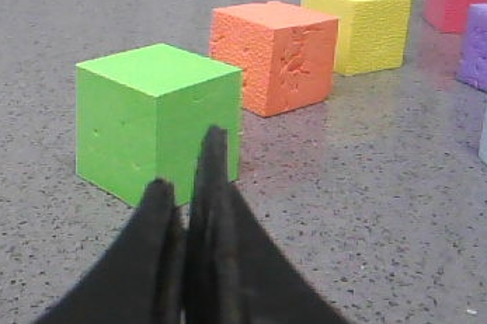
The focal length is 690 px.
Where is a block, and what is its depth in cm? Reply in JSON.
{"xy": [149, 101], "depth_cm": 30.9}
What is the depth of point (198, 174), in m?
0.128
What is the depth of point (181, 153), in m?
0.327
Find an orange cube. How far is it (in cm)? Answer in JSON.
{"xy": [279, 42], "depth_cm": 43.2}
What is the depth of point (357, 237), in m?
0.315
